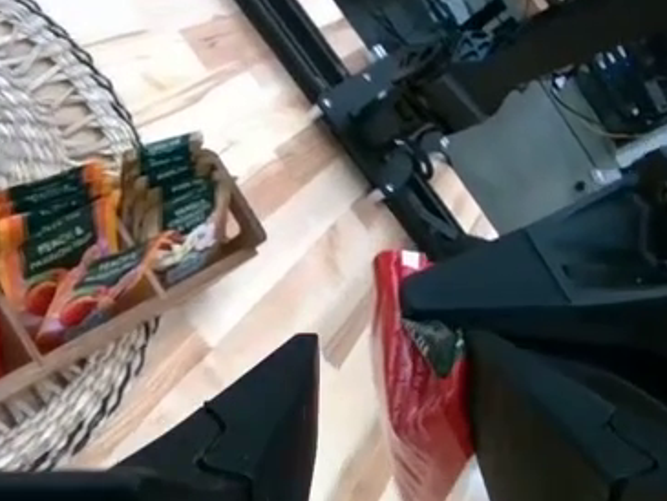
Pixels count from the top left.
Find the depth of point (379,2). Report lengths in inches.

From the viewpoint of this photo, point (379,2) is 98.7 inches away.

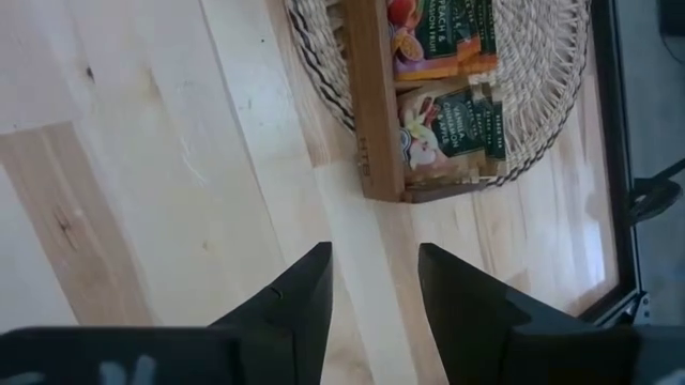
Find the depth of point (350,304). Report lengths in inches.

From the viewpoint of this photo, point (350,304) is 11.7 inches away.

